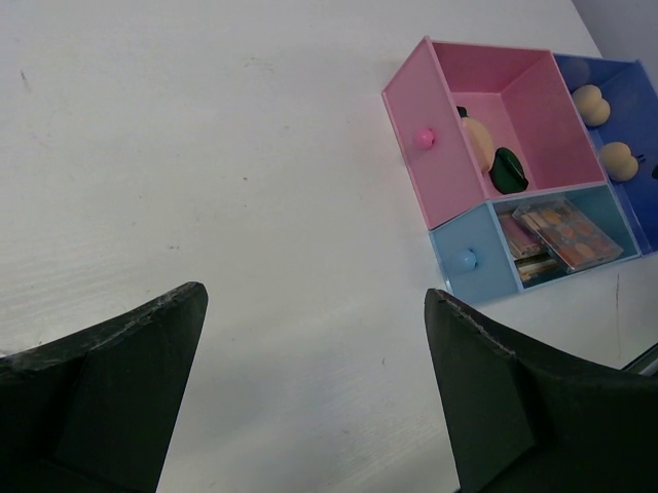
point (422,269) depth (from camera): 355 mm
spatial distance point (73,266) to the tray @ (427,135): 283 mm
estimated depth of the tray @ (427,135): 345 mm
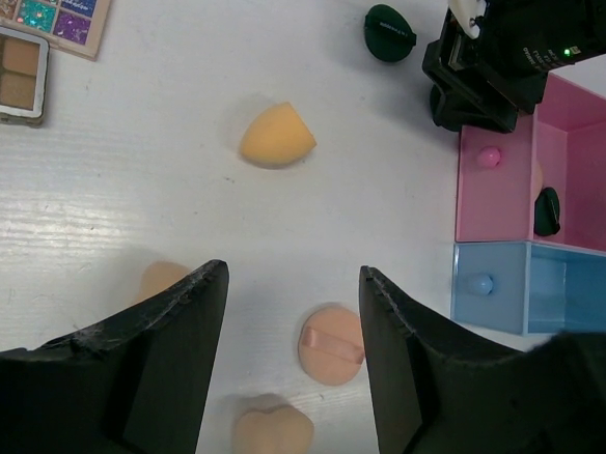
point (378,230) depth (from camera): 345 mm
spatial distance the green disc @ (546,211) to the peach sponge @ (273,436): 350 mm
estimated depth of the peach sponge @ (273,436): 259 mm
